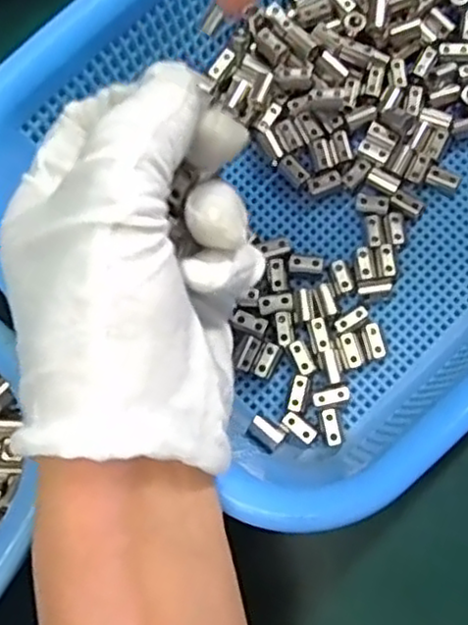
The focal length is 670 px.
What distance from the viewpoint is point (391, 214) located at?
0.29m

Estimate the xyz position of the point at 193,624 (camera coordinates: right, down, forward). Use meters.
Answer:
(-0.010, 0.085, 0.185)

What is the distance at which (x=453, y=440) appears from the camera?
210 millimetres

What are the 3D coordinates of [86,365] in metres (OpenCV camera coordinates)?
(-0.033, 0.013, 0.165)

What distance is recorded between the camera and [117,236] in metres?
0.17

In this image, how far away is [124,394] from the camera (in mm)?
166

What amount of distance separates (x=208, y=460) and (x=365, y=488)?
0.185ft

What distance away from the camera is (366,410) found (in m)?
0.28

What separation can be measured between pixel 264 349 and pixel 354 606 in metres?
0.11

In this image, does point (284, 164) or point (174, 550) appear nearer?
point (174, 550)

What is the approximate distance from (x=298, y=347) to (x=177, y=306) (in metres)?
0.11

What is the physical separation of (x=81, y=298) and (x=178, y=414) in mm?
38

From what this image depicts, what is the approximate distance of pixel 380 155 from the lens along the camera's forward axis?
11.59 inches

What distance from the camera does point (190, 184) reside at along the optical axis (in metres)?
0.21

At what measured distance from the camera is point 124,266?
0.17m

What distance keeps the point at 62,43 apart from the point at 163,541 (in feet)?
0.60

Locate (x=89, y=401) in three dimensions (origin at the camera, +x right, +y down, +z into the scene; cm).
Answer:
(-3.3, 2.1, 16.5)

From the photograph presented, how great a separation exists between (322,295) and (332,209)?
4.5 cm

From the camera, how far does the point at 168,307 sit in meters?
0.17

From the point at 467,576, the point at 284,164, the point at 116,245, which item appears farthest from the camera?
the point at 284,164

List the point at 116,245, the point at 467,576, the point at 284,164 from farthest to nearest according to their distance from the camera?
1. the point at 284,164
2. the point at 467,576
3. the point at 116,245

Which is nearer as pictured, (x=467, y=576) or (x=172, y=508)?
(x=172, y=508)

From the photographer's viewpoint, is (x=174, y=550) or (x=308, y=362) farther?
(x=308, y=362)
